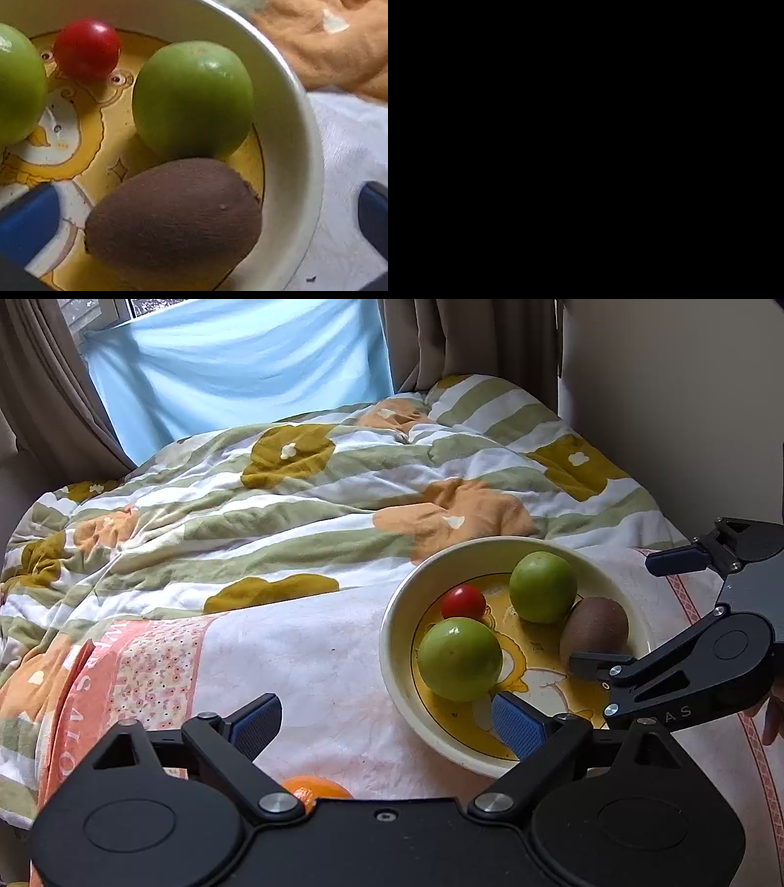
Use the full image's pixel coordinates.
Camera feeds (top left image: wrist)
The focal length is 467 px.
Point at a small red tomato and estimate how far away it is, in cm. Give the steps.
Pixel: (87, 49)
Edge pixels: (77, 81), (95, 21)
Size in the image = sqrt((95 - 77)^2 + (81 - 21)^2) = 63 px
Real size ≈ 3.1 cm
Depth = focal length * real size / size in the image = 467 * 3.1 / 63 = 23.0 cm
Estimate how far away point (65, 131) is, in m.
0.211
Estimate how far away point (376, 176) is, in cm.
22.3
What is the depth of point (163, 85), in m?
0.187
